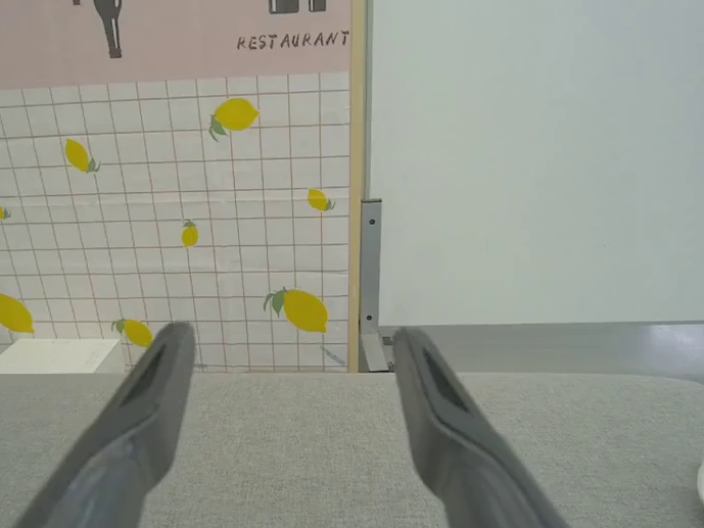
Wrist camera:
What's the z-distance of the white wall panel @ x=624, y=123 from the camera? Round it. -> 100 cm.
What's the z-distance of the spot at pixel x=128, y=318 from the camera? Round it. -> 92 cm.
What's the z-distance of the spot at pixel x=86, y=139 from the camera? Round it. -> 81 cm.
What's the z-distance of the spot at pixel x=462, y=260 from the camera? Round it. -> 108 cm.
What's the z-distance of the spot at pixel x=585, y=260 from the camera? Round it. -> 110 cm.
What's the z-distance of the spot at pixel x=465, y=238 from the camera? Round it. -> 106 cm.
